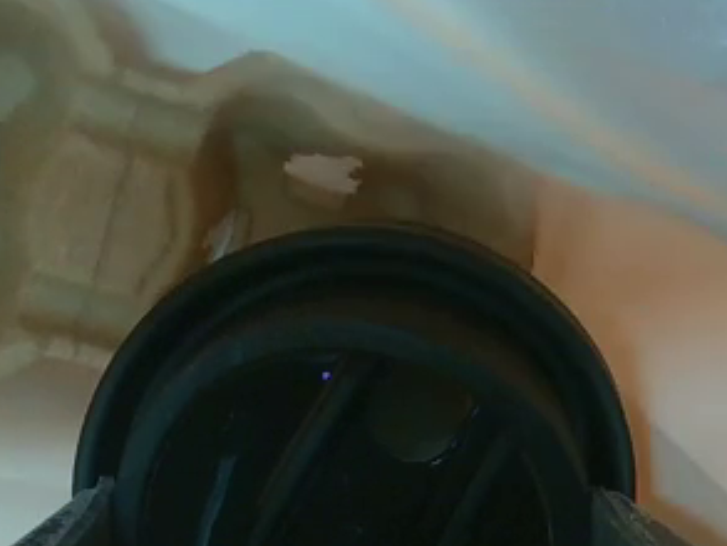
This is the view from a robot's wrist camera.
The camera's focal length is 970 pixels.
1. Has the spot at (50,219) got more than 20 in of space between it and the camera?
Nope
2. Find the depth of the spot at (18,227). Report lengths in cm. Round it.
About 24 cm
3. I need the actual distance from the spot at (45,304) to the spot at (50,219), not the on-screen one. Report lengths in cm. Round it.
About 2 cm
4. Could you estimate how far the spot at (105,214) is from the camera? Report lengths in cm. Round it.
About 24 cm
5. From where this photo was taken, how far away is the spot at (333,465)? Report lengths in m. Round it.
About 0.14 m
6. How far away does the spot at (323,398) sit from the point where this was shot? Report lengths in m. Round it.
About 0.14 m
